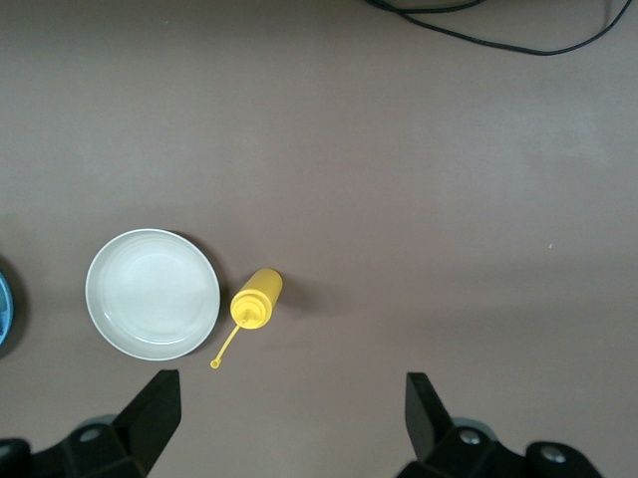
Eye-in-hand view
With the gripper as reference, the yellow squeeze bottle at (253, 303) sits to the left.
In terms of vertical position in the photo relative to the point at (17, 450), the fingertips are further up.
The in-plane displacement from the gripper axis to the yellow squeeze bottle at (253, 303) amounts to 0.06 metres to the left and 0.04 metres down.
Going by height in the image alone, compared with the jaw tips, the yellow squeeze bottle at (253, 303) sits higher.
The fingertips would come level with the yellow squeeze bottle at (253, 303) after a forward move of 0.27 metres.
